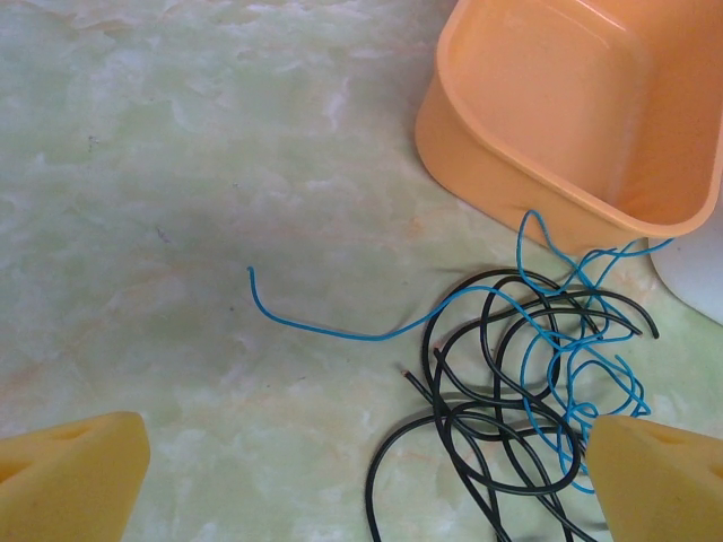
Operator: Need to know if point (602, 165) is further from the camera than point (682, 178).
Robot: Yes
Operator: Find the counter. Give the pixel, then the depth in mm.
Robot: (170, 147), 230 millimeters
Operator: Which is further off, point (407, 86) or point (526, 173)?
Robot: Point (407, 86)
